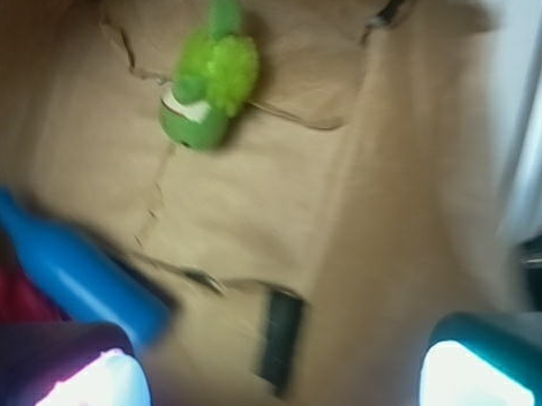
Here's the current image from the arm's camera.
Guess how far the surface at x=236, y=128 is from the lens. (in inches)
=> 8in
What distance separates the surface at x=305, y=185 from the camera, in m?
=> 0.21m
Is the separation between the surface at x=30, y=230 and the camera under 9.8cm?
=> no
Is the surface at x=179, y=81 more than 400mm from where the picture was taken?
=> no
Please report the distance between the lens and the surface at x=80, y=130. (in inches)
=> 8in
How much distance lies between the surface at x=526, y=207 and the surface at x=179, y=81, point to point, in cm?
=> 20cm
